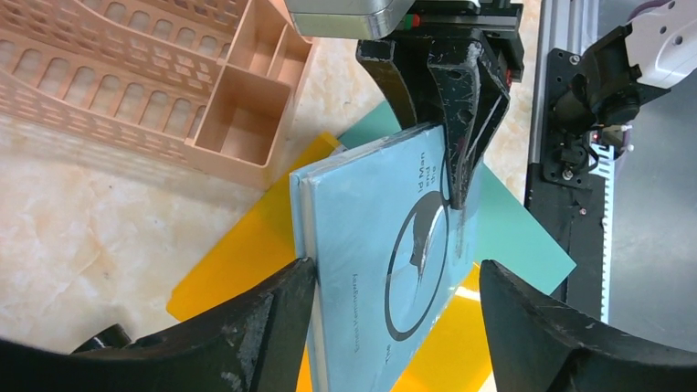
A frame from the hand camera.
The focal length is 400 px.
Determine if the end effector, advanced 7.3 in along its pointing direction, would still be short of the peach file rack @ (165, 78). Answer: Yes.
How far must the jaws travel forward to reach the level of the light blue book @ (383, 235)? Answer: Around 32 mm to go.
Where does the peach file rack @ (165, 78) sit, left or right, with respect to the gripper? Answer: It's left for the peach file rack @ (165, 78).
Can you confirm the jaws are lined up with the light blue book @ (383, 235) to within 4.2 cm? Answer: Yes.
